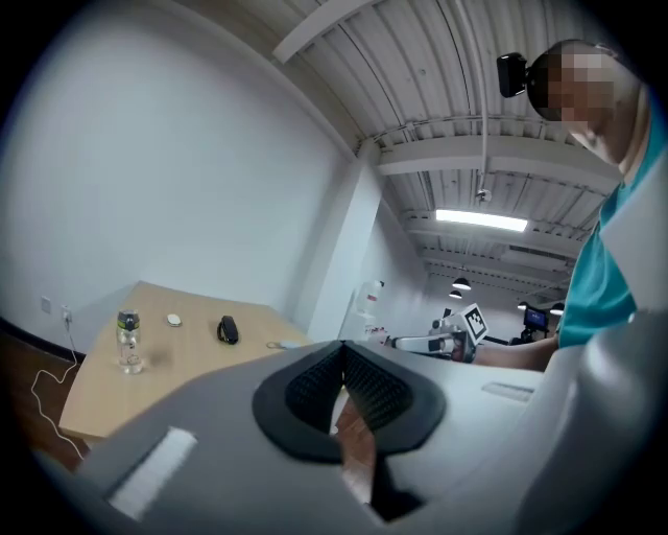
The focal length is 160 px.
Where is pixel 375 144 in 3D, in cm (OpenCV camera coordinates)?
(45.3, -137.0, 146.9)

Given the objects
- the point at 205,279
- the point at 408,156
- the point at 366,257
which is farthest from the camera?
the point at 366,257

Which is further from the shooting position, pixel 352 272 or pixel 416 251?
pixel 416 251

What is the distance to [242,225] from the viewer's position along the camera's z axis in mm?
943

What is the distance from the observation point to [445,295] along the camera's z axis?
3948 mm

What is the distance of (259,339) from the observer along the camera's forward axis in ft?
2.19

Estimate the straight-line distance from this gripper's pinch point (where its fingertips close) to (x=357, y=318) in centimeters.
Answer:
167.1

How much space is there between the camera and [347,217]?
1.36m

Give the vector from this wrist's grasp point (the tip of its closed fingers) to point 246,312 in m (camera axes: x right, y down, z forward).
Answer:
(-0.555, 0.230, 0.783)

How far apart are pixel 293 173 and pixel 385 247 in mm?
1807

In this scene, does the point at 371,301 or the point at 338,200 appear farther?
the point at 371,301

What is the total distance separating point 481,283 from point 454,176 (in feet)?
12.02

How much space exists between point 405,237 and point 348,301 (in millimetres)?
2069

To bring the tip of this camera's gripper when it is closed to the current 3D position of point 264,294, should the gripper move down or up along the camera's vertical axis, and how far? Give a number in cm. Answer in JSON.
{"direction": "down", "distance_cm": 15.2}

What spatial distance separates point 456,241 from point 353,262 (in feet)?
9.75

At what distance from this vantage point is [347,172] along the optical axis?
1.50m

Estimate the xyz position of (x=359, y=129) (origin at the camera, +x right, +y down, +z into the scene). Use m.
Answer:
(0.274, -1.520, 1.392)

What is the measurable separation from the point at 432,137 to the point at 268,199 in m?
1.67

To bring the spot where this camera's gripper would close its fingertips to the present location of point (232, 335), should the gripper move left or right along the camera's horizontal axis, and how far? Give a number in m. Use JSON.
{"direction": "left", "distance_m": 0.416}

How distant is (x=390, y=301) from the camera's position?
10.004 ft

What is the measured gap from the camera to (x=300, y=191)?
120.3 cm

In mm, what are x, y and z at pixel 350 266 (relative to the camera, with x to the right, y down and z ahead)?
(151, -6, 1517)

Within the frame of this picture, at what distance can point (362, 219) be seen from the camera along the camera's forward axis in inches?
60.43

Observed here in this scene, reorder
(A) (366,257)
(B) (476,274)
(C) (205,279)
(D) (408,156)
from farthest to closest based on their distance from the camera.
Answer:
(B) (476,274) > (A) (366,257) > (D) (408,156) > (C) (205,279)

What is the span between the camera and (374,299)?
1757mm

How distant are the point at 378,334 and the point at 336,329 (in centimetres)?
129.9

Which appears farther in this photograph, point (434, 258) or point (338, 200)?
point (434, 258)
